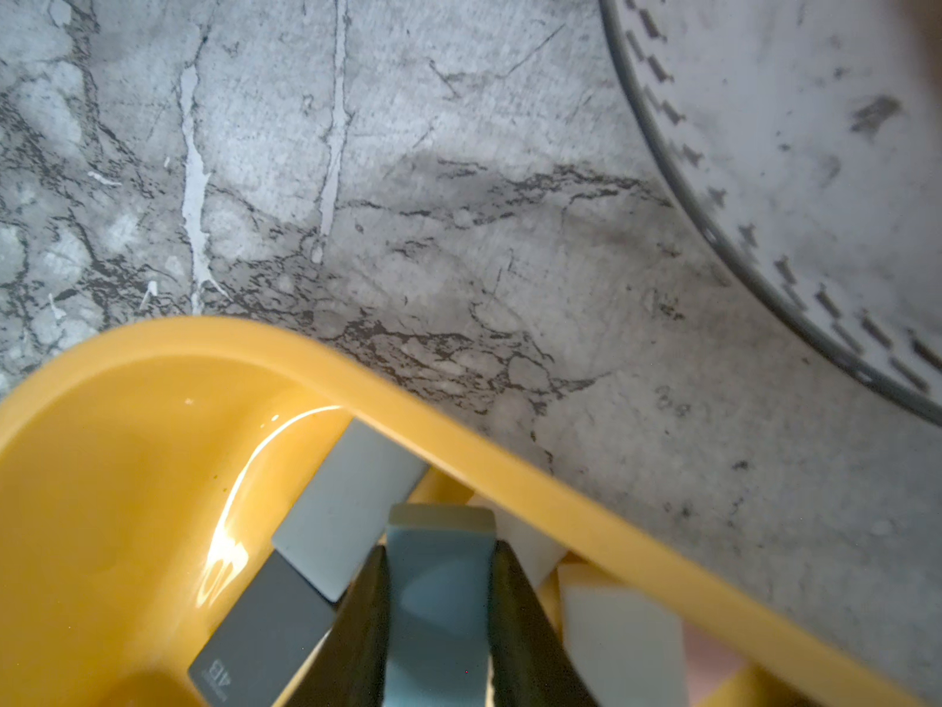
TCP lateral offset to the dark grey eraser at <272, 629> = Left: 4.8 centimeters
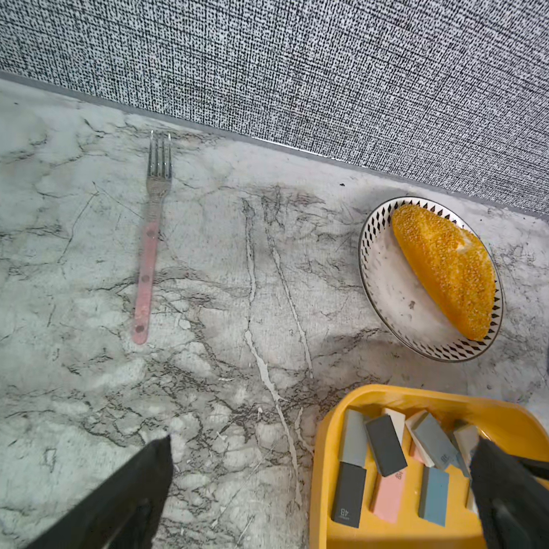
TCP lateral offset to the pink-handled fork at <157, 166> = Left: 17.3 centimeters
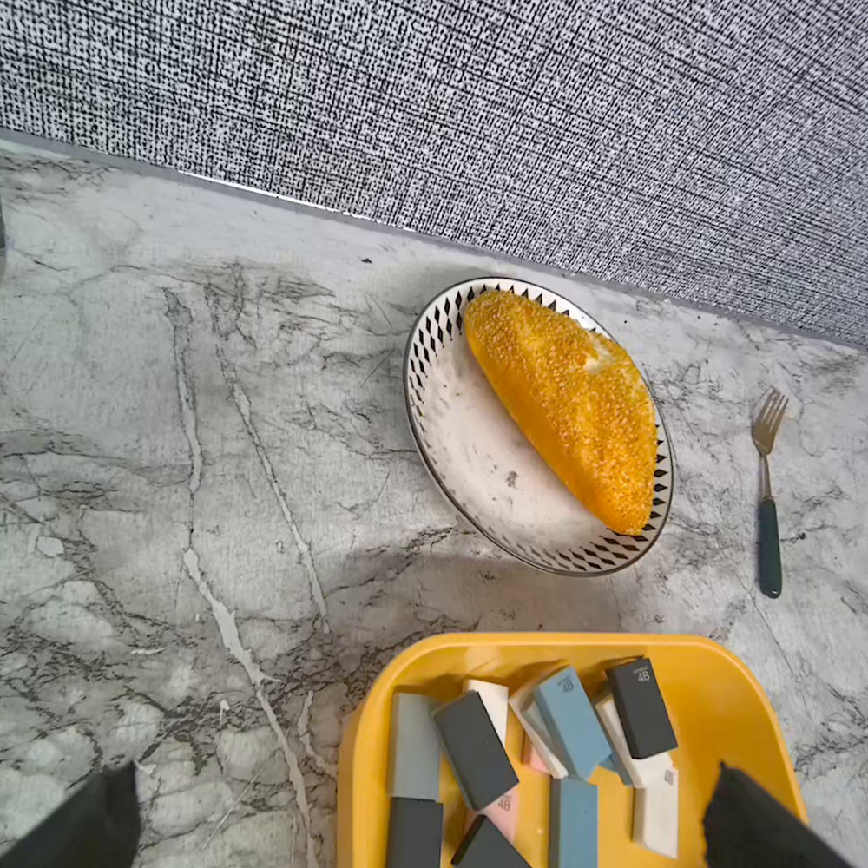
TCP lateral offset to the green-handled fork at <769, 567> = Right: 27.7 centimeters
